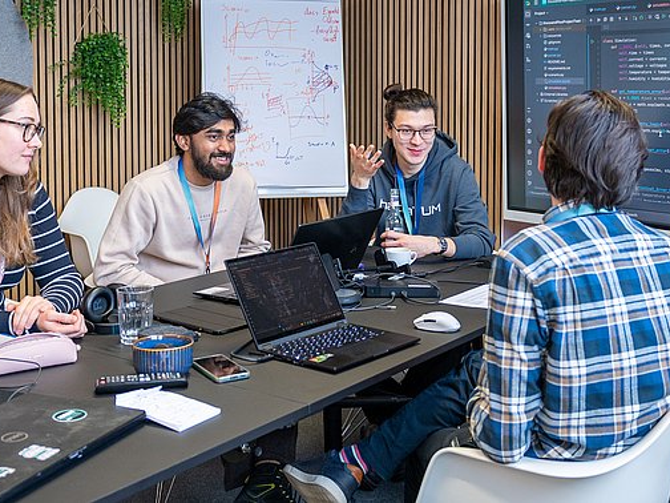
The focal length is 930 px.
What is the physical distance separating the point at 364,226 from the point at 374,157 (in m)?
0.72

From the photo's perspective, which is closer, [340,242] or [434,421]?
[434,421]

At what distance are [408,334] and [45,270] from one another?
127 cm

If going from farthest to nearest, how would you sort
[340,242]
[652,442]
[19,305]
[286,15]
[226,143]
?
[286,15] > [226,143] > [340,242] > [19,305] > [652,442]

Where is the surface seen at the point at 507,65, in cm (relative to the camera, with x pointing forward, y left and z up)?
(523, -96, 104)

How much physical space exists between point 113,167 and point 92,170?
6.0 inches

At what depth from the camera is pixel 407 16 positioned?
19.5 feet

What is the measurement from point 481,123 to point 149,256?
2552 millimetres

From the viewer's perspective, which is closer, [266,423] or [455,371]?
[266,423]

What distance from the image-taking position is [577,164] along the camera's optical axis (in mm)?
2049

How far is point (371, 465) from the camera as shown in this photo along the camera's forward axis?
2796mm

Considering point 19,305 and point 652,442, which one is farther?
point 19,305

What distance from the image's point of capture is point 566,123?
206cm

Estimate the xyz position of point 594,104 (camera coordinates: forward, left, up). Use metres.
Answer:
(2.07, -0.58, 0.33)

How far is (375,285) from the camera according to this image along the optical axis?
3.25m

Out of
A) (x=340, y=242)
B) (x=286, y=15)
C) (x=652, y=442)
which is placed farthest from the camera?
(x=286, y=15)

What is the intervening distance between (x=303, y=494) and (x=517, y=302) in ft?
3.75

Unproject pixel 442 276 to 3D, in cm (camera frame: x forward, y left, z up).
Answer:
(362, -42, -10)

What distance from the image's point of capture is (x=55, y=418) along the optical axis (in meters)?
1.85

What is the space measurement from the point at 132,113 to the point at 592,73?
2.92m

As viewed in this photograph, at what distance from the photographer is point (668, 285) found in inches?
79.9

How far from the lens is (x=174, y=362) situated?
2258 millimetres

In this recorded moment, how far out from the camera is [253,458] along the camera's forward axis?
10.2 feet
